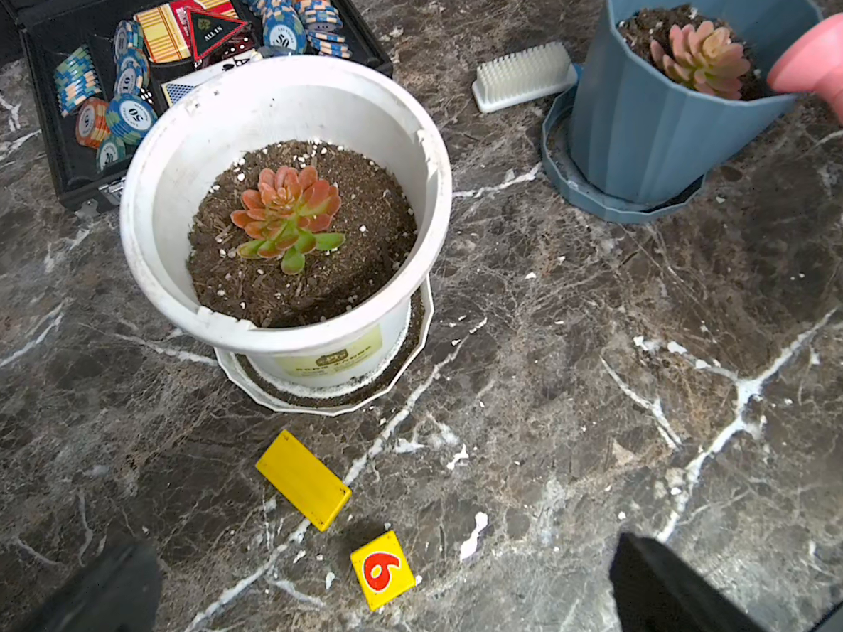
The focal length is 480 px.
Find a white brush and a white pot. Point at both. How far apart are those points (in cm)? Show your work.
White brush: at (529, 74), depth ≈ 41.3 cm
White pot: at (306, 97), depth ≈ 28.3 cm
Offset in the image plane ≈ 18.5 cm
Depth offset = 41.3 - 28.3 = 13.0 cm
Straight-line distance = √(offset in the image plane² + depth offset²) = √(18.5² + 13.0²) = 22.6 cm
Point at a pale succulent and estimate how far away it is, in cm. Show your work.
Position in the image: (704, 62)
Edges: (669, 43), (746, 72)
Size in the image = √((746 - 669)² + (72 - 43)²) = 82 px
True size ≈ 5.3 cm
Distance from the camera = focal length × true size / size in the image = 480 × 5.3 / 82 = 31.0 cm
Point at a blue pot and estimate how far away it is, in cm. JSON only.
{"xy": [652, 133], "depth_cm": 31.1}
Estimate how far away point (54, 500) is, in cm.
31.5
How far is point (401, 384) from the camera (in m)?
0.341
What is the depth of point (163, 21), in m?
0.450
